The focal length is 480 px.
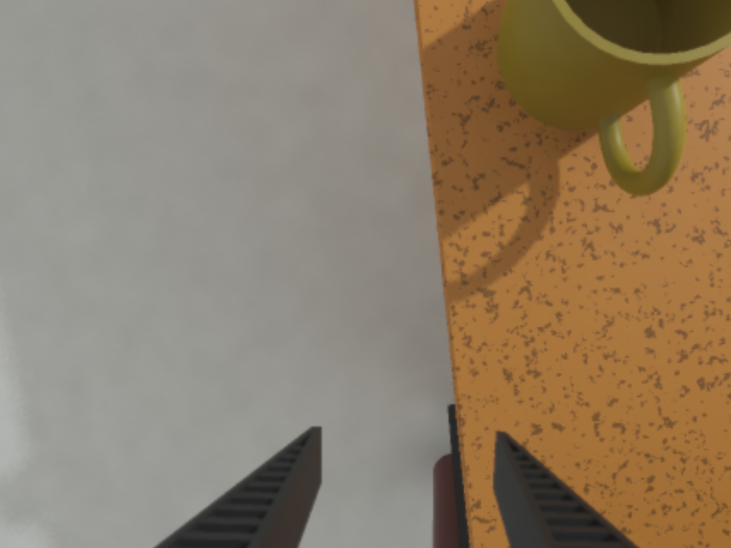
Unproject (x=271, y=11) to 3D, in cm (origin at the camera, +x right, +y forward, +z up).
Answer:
(-17.3, 99.4, 50.5)

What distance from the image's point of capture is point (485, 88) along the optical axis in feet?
0.760

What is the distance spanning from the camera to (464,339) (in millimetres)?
241

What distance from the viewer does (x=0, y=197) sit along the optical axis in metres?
1.103

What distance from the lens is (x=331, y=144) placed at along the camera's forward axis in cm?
99.4

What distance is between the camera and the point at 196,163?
3.402 ft

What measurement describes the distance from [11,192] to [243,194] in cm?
48.7

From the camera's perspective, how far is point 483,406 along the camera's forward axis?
0.792 feet

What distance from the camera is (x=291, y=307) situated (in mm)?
1028

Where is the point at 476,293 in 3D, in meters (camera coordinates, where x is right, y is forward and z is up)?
(0.058, 0.238, -0.011)

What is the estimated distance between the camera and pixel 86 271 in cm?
108.8

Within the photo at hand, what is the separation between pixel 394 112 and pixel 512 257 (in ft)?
2.619

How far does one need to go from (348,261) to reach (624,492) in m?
0.800

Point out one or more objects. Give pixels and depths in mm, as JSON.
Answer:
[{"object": "mug", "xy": [642, 2], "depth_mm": 215}]
